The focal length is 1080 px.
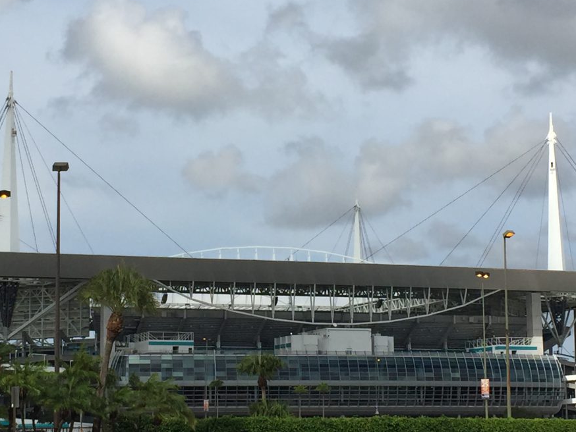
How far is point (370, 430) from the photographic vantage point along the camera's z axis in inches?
1610

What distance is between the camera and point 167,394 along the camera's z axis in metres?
42.4

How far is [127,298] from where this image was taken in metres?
44.6

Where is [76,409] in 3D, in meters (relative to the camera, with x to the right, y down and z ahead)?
(-7.90, 7.22, 39.85)

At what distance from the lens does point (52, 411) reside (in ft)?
150

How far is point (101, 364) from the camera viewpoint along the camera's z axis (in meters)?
47.2

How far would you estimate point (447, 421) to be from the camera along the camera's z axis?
42.9 meters

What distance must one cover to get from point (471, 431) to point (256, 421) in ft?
29.2

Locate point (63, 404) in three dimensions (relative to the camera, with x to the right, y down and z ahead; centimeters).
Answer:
(-828, 697, 3943)

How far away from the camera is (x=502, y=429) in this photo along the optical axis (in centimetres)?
4388

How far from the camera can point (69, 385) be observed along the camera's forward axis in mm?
40103

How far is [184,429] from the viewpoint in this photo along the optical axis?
1600 inches

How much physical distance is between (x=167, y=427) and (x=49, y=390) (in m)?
4.64

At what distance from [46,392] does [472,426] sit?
16863 millimetres

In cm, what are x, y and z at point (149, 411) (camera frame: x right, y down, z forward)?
(-562, 792, 4342)

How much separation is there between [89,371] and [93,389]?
277 centimetres

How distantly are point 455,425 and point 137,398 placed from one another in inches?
494
